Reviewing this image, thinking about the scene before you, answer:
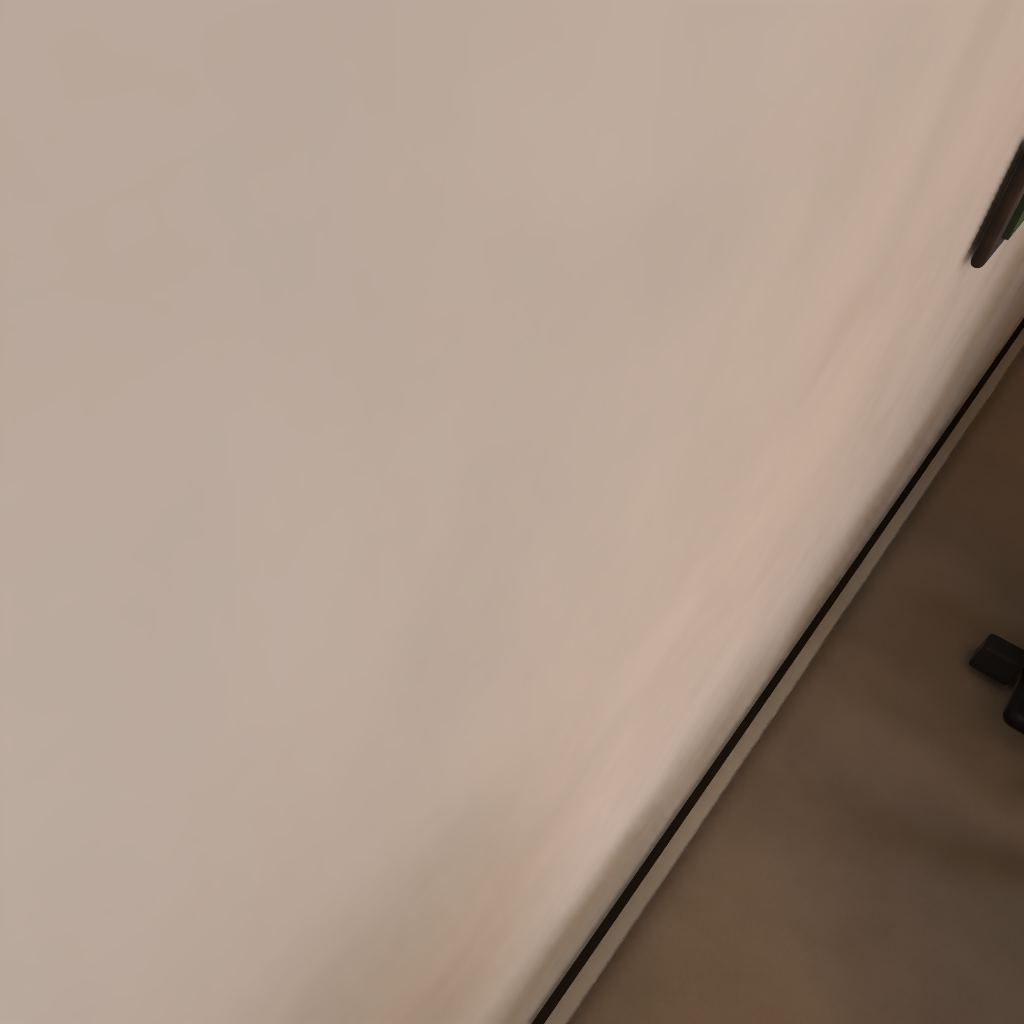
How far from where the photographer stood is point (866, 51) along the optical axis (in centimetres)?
33.6

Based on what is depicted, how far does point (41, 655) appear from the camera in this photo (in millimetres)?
155

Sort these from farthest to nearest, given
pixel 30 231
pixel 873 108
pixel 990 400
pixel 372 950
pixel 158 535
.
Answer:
1. pixel 990 400
2. pixel 372 950
3. pixel 873 108
4. pixel 158 535
5. pixel 30 231

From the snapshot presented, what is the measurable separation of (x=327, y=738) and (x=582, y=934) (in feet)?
4.504

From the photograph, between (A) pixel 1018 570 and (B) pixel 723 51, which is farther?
(A) pixel 1018 570

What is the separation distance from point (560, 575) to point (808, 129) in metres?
0.225

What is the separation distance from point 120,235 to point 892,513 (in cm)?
252.0

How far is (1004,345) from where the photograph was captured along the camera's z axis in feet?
9.212

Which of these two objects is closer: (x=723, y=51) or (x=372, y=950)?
(x=723, y=51)

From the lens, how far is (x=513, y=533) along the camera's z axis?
30.1 centimetres

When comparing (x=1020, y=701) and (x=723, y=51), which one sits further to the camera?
(x=1020, y=701)

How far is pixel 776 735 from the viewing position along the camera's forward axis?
1894mm

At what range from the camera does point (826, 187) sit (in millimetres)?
385

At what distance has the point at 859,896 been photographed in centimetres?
166.0

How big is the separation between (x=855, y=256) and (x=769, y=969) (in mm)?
1582

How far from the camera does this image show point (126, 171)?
0.121m

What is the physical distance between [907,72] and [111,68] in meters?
0.418

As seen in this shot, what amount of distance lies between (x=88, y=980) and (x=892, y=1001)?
1.798 meters

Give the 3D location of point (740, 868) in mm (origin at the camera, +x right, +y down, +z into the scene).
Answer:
(510, 796, 1703)

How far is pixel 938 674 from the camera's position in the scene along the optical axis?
1.986m

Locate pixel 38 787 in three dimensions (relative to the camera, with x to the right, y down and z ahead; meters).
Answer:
(-0.107, 0.062, 0.172)

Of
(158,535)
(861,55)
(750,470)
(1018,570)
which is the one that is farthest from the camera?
(1018,570)

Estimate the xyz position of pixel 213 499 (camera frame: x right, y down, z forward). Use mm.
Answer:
(-66, -3, 170)
